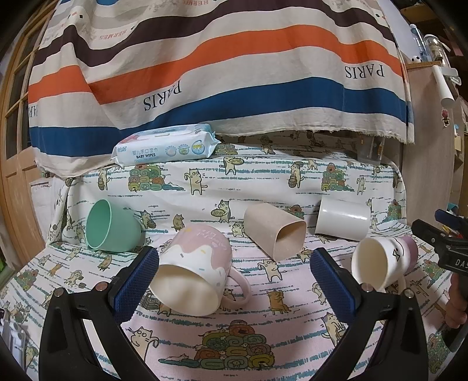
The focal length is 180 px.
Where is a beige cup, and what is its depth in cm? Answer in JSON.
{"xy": [275, 234], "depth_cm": 25.1}
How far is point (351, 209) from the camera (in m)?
0.294
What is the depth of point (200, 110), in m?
0.365
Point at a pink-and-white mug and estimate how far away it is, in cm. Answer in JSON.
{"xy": [193, 270], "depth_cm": 14.8}
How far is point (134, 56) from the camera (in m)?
0.252
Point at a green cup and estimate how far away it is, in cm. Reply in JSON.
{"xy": [111, 227], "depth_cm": 23.5}
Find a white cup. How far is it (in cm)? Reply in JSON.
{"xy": [342, 223], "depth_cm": 29.7}
